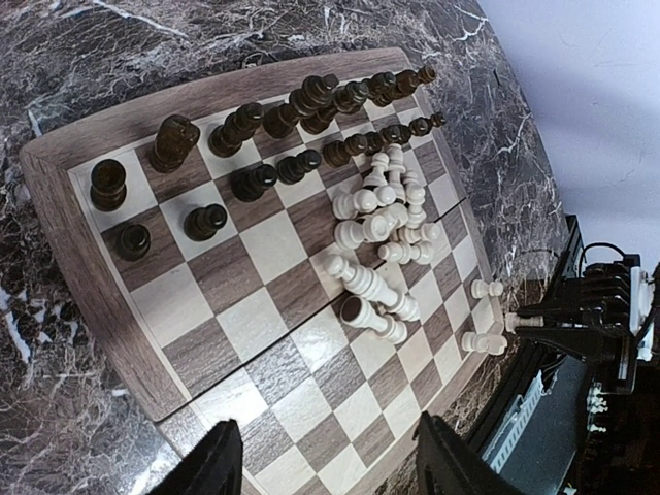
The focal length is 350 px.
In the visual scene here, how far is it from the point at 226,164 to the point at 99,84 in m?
0.09

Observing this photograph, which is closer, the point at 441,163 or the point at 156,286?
the point at 156,286

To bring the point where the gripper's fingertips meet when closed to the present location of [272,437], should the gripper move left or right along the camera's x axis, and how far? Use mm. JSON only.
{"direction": "left", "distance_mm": 29}

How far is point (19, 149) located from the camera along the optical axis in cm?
13.1

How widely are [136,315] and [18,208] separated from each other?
0.281 ft

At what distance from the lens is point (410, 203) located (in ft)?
0.72

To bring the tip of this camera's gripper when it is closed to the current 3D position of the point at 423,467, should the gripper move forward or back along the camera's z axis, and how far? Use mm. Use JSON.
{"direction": "back", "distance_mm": 23}

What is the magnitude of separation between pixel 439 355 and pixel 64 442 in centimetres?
25.9

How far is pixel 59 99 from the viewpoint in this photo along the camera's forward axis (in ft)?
0.47

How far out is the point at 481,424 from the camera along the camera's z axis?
0.33 metres

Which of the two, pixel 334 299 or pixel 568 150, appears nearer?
pixel 334 299

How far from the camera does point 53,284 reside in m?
0.14

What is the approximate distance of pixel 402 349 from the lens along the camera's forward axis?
0.761ft

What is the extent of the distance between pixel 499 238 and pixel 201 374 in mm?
348

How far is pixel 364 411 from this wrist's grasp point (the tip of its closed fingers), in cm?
13.0

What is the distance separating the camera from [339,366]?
0.20 m

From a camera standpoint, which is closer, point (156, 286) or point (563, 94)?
point (156, 286)

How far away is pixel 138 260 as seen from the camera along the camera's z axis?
145 mm

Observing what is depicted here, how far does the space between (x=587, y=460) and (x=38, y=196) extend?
3.424 feet

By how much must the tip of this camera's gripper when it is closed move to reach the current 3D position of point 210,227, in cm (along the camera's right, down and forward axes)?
(-4.8, -6.3, 5.0)

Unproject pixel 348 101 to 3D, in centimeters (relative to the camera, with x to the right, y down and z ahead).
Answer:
(1.4, -7.6, 17.1)

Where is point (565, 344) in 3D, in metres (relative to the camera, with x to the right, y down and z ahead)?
(0.179, 0.070, 0.210)

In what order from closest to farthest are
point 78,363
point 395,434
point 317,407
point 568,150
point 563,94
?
point 78,363, point 317,407, point 395,434, point 563,94, point 568,150

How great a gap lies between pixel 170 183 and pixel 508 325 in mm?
269

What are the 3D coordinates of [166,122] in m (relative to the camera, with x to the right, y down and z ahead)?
(-0.060, -0.049, 0.123)

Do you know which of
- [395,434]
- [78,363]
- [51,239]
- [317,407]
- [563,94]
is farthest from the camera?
[563,94]

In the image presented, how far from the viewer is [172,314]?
0.497 feet
